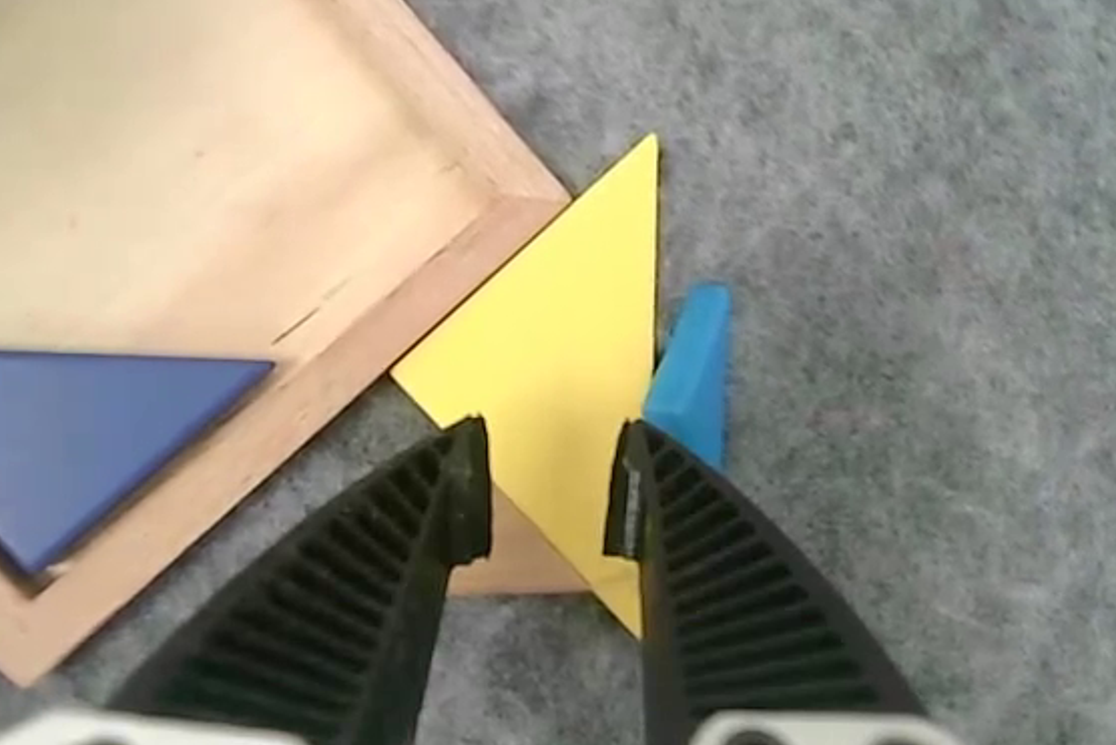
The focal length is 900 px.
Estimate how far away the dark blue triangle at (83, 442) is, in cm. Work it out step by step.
Physical span ≈ 3.1 cm
Endpoints: (79, 548), (87, 354)
Apparent span = √((87 − 79)² + (548 − 354)²) = 194 px
Distance = focal length × physical span / apparent span = 900 × 3.1 / 194 = 14.4 cm
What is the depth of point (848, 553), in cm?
18.7
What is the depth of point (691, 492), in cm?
11.8
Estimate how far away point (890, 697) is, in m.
0.082
